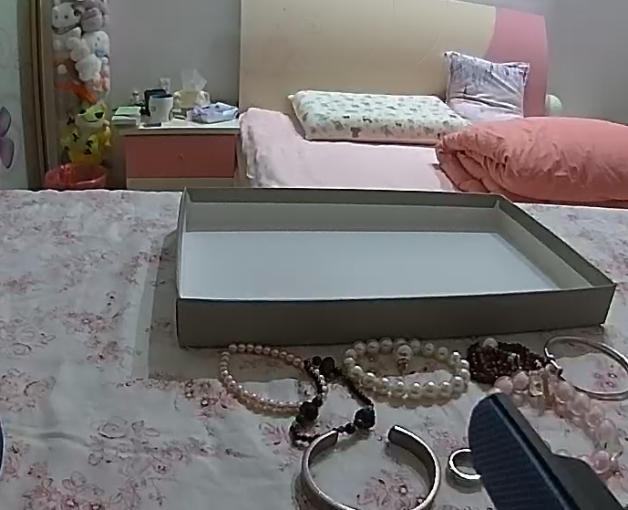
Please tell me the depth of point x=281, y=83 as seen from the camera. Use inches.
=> 91.8in
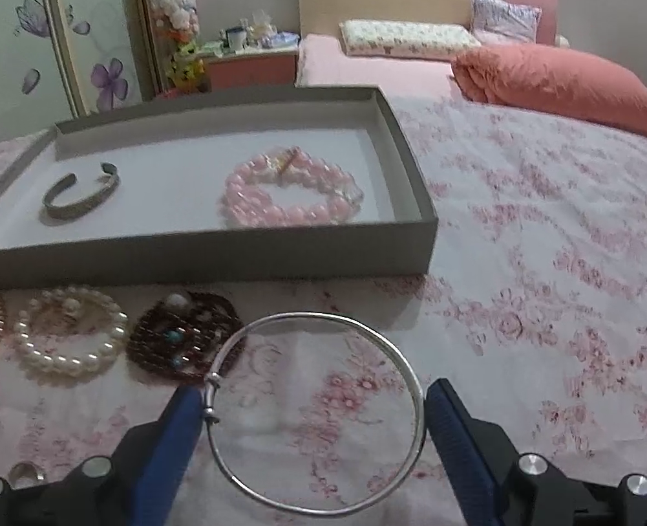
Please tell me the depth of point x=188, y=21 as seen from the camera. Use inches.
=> 67.9in
